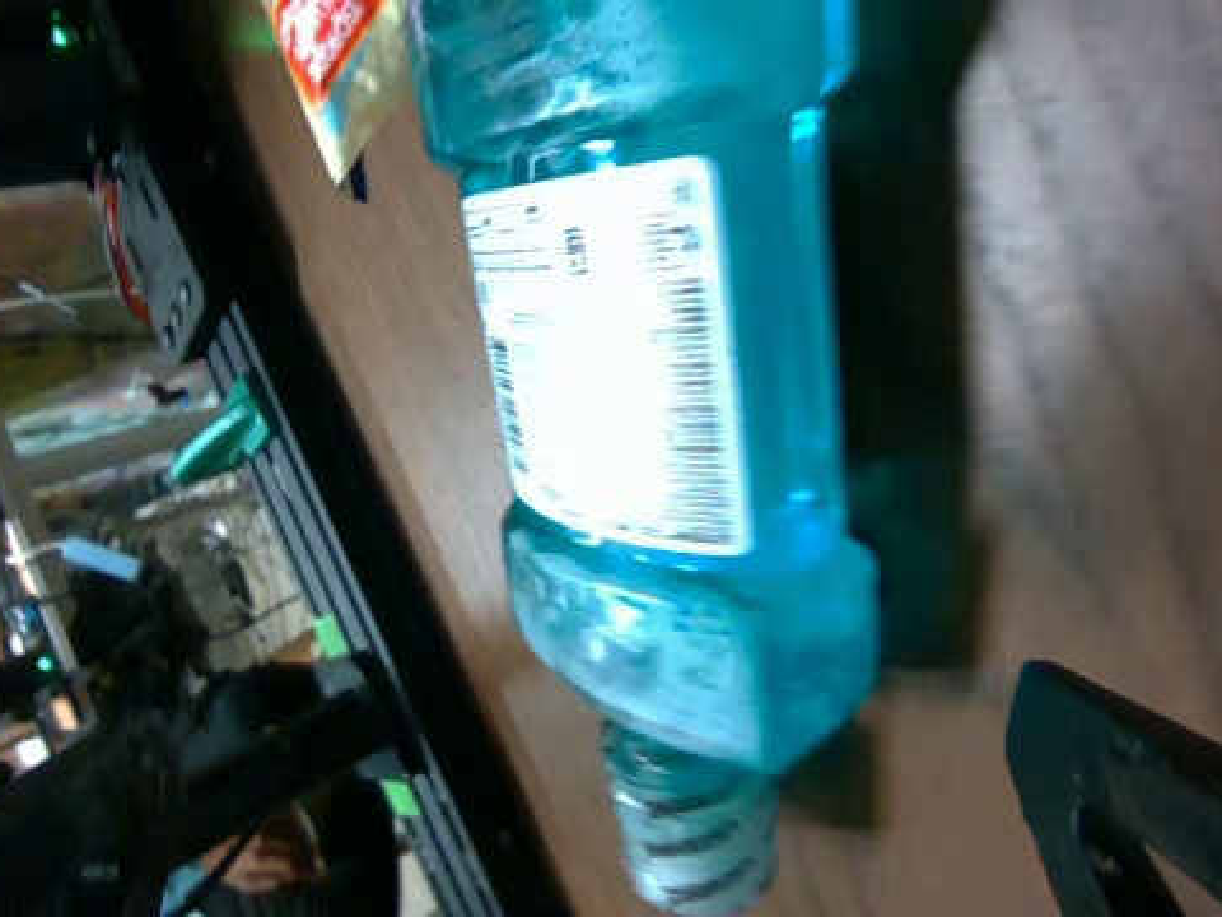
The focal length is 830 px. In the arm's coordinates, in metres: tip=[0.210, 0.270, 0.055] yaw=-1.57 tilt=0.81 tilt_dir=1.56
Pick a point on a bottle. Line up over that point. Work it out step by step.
Bottle: pixel (622, 113)
Where the gripper would land: (773, 615)
Error right in the image ≈ -0.026 m
Error up in the image ≈ 0.067 m
Image right, in the arm's axes = (cos(yaw), sin(yaw)) = (cos(-1.57), sin(-1.57)) = (0.001, -1.000)
Image up, in the arm's axes = (-sin(yaw), cos(yaw)) = (1.000, 0.001)
Move = error right × image right + error up × image up = -0.026 × (0.001, -1.000) + 0.067 × (1.000, 0.001) = (0.067, 0.026) m
New position = tip + move = (0.210, 0.270) + (0.067, 0.026) = (0.277, 0.296) m
Distance to move = √(0.067² + 0.026²) = 0.072 m
Lined up before moving (within 0.02 m)? 0.072 ≥ 0.02, so no
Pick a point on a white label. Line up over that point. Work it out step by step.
White label: pixel (594, 245)
Where the gripper would land: (773, 615)
Error right in the image ≈ -0.031 m
Error up in the image ≈ 0.050 m
Image right, in the arm's axes = (cos(yaw), sin(yaw)) = (cos(-1.57), sin(-1.57)) = (0.001, -1.000)
Image up, in the arm's axes = (-sin(yaw), cos(yaw)) = (1.000, 0.001)
Move = error right × image right + error up × image up = -0.031 × (0.001, -1.000) + 0.050 × (1.000, 0.001) = (0.050, 0.031) m
New position = tip + move = (0.210, 0.270) + (0.050, 0.031) = (0.260, 0.301) m
Distance to move = √(0.050² + 0.031²) = 0.059 m
Lined up before moving (within 0.02 m)? 0.059 ≥ 0.02, so no
